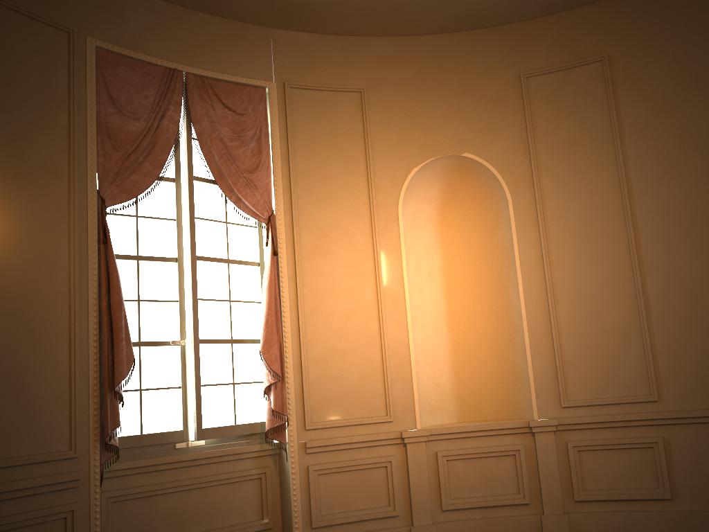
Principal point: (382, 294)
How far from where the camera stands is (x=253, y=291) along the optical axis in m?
4.89

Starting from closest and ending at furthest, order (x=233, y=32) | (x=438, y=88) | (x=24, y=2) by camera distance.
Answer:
(x=24, y=2)
(x=233, y=32)
(x=438, y=88)

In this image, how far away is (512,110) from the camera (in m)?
5.23

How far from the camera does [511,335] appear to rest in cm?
521

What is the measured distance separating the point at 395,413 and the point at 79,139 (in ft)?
9.79

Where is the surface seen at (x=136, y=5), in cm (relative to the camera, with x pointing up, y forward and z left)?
(212, 451, 181)

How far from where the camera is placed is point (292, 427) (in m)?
4.60

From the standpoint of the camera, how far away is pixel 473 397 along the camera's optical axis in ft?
17.6

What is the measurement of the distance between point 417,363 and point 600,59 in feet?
9.59

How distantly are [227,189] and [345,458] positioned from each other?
2256 millimetres

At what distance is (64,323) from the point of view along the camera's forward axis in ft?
12.4

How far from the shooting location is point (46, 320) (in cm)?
371

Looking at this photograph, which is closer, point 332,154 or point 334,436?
point 334,436

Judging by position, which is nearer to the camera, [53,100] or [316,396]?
[53,100]

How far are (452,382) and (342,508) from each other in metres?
1.45

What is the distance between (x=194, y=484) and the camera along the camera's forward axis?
4365 millimetres

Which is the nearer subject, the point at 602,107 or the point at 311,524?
the point at 311,524

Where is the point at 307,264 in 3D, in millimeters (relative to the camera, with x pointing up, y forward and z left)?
(239, 4867, 601)

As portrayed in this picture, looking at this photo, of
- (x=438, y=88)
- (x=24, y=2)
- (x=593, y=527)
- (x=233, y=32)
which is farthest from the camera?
(x=438, y=88)

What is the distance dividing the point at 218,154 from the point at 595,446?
3.65m

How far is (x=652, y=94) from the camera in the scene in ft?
15.9

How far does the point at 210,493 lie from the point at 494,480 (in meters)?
2.15

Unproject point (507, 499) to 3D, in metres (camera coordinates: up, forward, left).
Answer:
(-1.59, 4.78, -0.97)
